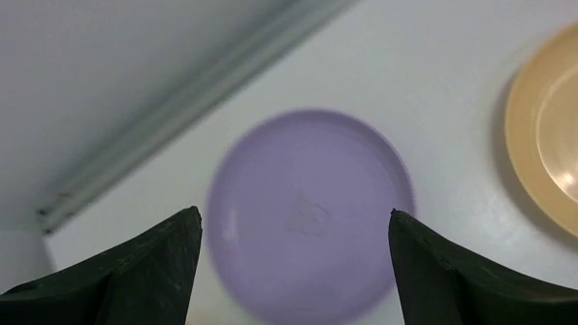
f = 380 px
Operator: Report fingertip-to-pale orange plate at (563, 108) range.
a: 165 mm
b: 281 mm
Robot: b
Operator: How much space is there between your fingertips and the lilac plate at (306, 190)?
a: 135 mm
b: 213 mm
Robot: b
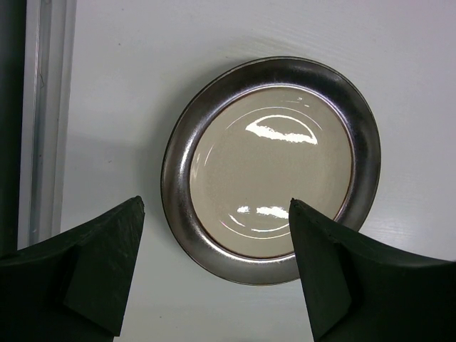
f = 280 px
Operator: Report fingertip-to-plate at (281, 130) range.
a: 763 mm
b: 150 mm
c: 258 mm
d: 443 mm
Robot: b
